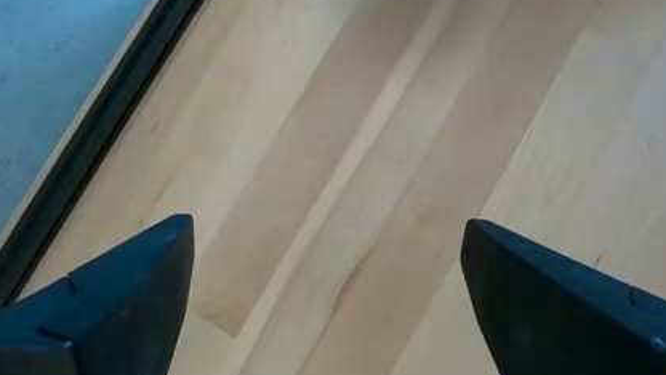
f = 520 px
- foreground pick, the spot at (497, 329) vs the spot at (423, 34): The spot at (497, 329).
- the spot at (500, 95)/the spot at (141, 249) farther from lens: The spot at (500, 95).
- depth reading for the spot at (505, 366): 95 millimeters.
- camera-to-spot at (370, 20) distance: 363 millimeters.
